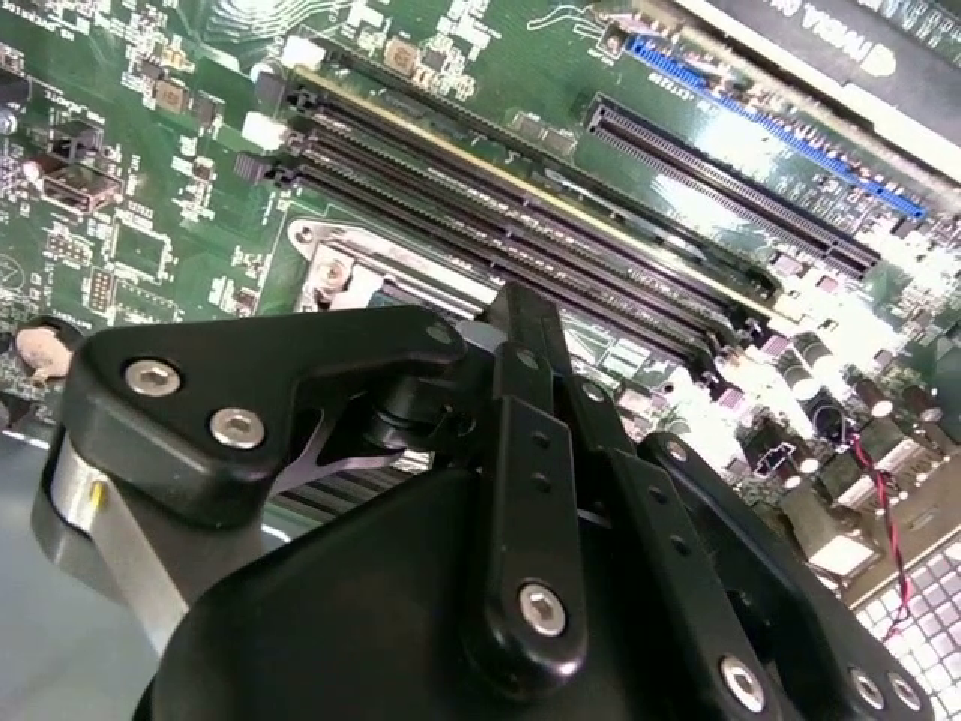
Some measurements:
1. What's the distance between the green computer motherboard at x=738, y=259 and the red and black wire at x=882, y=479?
About 0.093 meters.
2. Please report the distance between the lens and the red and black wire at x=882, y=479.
About 0.194 meters.
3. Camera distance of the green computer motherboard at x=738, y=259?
About 0.170 meters.
